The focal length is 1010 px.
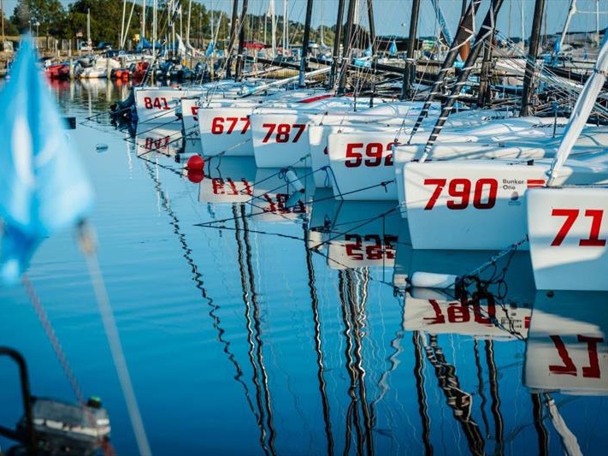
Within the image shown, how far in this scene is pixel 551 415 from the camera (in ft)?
25.5

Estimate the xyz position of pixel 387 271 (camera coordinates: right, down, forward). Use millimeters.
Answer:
(1078, 561, 13056)

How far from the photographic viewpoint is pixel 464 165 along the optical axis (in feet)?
42.9

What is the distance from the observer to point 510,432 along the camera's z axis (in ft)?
24.2

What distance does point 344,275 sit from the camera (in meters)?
12.8

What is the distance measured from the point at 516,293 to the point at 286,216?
6.29 metres

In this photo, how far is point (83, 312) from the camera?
10.8 metres

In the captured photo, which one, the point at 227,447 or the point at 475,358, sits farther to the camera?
the point at 475,358

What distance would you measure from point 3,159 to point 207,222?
1148 centimetres

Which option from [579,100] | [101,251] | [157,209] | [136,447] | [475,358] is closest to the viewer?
[136,447]

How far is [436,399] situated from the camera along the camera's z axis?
8.10 meters

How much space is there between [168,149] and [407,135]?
13.2 metres

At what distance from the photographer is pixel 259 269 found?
1298 centimetres

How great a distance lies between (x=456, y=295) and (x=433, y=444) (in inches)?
178

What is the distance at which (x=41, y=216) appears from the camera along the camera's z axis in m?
4.99

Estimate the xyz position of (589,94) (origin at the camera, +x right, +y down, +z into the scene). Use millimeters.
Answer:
(3198, -1494, 11363)

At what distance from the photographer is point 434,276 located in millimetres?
11963

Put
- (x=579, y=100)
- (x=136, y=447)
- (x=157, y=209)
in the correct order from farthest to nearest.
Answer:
(x=157, y=209) > (x=579, y=100) > (x=136, y=447)

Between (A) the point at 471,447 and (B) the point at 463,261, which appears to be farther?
(B) the point at 463,261

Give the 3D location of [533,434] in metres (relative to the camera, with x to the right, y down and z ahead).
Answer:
(1.66, 1.49, 7.34)

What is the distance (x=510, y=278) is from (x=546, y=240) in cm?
157

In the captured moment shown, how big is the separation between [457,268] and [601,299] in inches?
84.4

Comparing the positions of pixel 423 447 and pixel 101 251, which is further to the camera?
pixel 101 251
